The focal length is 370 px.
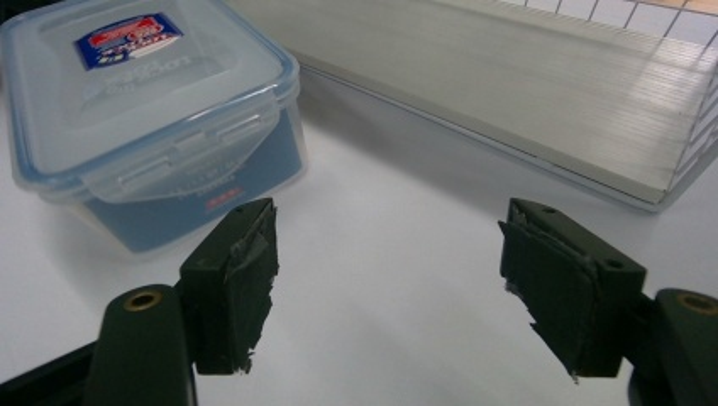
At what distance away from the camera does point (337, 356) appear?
0.158m

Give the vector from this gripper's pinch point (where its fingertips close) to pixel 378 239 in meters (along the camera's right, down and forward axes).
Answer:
(0.002, 0.013, 0.081)

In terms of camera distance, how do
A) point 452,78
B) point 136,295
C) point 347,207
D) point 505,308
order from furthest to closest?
point 452,78 → point 347,207 → point 505,308 → point 136,295

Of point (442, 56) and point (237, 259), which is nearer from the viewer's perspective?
point (237, 259)

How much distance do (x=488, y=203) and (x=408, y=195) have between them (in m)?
0.044

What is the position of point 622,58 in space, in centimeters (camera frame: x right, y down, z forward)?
(18.3, -10.0, 25.3)

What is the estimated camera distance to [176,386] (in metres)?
0.047

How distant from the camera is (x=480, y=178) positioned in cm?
21.5

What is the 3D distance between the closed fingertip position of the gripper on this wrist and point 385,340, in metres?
0.073

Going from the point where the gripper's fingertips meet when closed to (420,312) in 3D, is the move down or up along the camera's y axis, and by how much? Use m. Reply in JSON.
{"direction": "down", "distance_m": 0.043}

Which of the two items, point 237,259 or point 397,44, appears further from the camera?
point 397,44

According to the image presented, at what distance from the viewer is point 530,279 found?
0.089m

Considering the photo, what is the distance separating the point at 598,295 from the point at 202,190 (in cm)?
17.5

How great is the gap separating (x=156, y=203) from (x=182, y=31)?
0.103 m

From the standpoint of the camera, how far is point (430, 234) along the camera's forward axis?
194mm

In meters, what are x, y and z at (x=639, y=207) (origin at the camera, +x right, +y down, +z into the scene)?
(0.146, 0.002, 0.190)

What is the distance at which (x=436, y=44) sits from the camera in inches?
11.13

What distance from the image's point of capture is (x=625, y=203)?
0.194 meters

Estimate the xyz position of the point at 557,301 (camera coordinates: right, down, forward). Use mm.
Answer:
(43, 21, 79)

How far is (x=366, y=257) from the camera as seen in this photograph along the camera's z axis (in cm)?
18.7

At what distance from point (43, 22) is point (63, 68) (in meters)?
0.061

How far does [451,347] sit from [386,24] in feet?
0.854

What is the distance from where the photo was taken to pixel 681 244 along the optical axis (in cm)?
17.9

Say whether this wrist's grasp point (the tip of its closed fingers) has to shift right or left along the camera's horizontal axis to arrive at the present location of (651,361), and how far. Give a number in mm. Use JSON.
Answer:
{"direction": "right", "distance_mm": 42}

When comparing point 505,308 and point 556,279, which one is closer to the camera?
point 556,279

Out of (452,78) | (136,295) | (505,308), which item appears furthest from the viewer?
(452,78)

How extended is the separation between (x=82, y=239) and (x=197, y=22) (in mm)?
140
